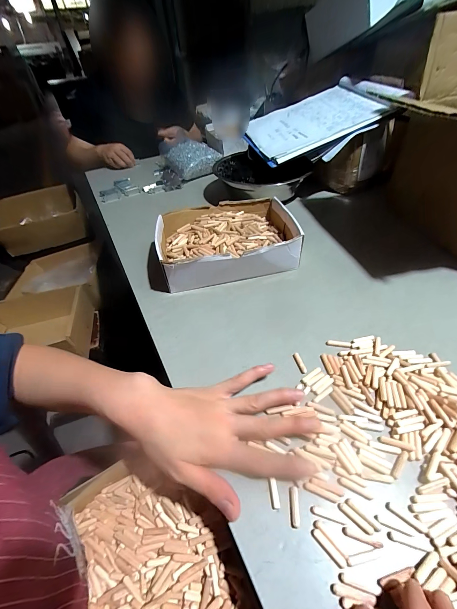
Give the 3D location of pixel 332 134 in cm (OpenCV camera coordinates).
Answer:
(21.8, -35.5, 55.2)

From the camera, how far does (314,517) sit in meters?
0.233

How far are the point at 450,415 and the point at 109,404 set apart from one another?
350 millimetres

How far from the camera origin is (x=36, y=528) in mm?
211

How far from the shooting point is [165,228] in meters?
0.535

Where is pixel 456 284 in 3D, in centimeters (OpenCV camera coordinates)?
(35.7, -3.2, 41.4)

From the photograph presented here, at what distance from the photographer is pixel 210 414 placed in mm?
272

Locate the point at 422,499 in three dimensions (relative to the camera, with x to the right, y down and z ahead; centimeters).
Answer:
(17.2, 17.3, 23.4)

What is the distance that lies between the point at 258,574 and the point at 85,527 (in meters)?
0.217

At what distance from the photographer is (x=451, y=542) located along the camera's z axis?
21.1 cm

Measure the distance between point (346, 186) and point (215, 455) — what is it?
2.154 ft

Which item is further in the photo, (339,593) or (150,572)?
(150,572)

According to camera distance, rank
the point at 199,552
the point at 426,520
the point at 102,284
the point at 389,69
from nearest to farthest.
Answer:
the point at 426,520 → the point at 199,552 → the point at 389,69 → the point at 102,284

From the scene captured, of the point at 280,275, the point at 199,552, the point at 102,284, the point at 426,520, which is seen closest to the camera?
the point at 426,520

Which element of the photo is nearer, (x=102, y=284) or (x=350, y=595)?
(x=350, y=595)

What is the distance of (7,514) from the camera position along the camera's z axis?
7.51 inches

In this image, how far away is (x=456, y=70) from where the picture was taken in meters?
0.463

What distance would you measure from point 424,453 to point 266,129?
2.199ft

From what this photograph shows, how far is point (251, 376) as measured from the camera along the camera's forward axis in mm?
309

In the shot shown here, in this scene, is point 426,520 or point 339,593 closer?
point 339,593

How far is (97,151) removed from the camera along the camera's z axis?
86.5cm

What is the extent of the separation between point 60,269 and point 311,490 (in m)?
1.074

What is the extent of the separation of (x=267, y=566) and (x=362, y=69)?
3.050 feet
